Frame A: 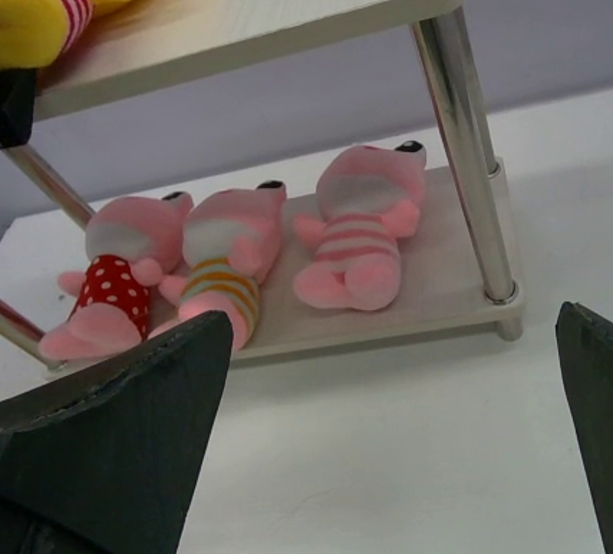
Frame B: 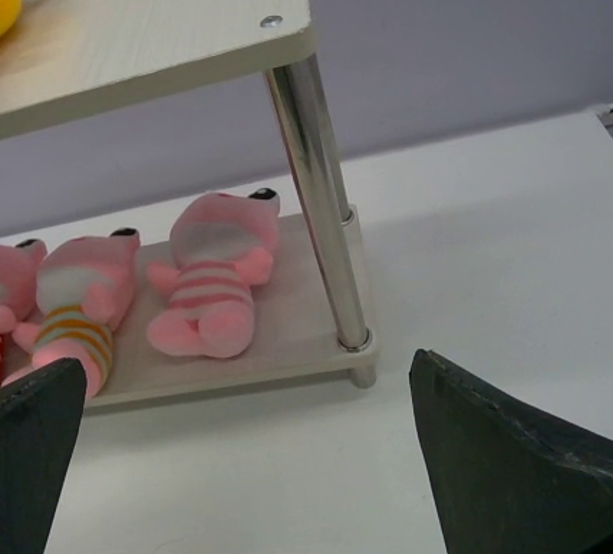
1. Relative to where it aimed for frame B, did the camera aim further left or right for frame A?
left
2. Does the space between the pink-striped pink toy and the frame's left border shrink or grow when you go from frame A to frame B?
shrink
